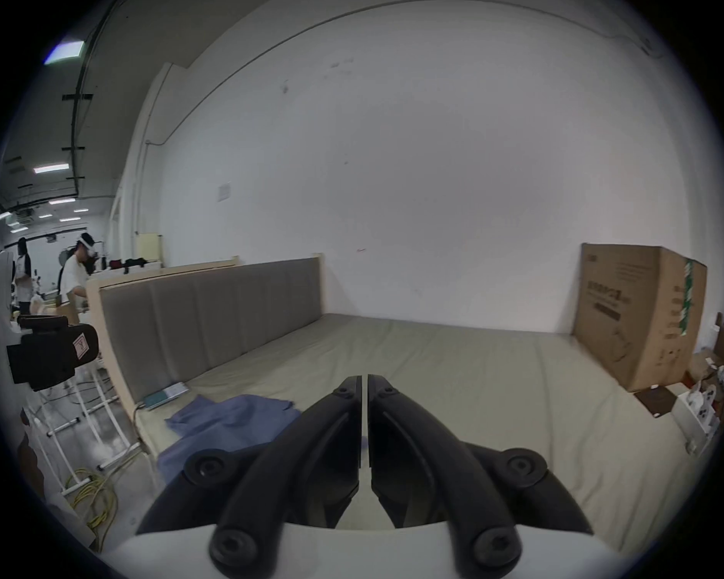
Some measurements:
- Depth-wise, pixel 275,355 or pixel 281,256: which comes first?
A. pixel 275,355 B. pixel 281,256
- A
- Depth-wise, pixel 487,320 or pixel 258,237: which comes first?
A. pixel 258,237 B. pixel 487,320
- B
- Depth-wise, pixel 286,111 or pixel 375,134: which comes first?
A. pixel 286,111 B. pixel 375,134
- B
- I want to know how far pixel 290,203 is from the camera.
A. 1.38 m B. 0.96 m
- A
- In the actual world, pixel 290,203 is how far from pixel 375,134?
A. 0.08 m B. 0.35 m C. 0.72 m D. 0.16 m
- C
